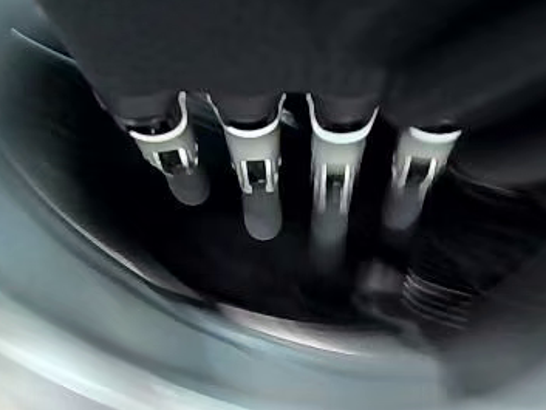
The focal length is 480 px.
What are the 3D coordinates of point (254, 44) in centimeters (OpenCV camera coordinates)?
(-0.2, -1.9, 6.4)

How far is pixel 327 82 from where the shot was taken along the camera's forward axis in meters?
0.069

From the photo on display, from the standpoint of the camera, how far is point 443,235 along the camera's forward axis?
0.208 m

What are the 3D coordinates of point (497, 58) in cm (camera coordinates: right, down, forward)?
(2.6, -1.7, 5.9)

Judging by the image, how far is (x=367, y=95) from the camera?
2.76 inches

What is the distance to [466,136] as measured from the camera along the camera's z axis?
75mm

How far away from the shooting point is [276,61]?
0.067 m

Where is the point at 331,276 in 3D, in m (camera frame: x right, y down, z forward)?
(0.021, 0.025, 0.168)

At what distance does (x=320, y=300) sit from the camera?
0.582 ft

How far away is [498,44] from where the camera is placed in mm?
57

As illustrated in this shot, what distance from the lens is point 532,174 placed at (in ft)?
0.241

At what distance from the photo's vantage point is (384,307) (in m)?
0.168
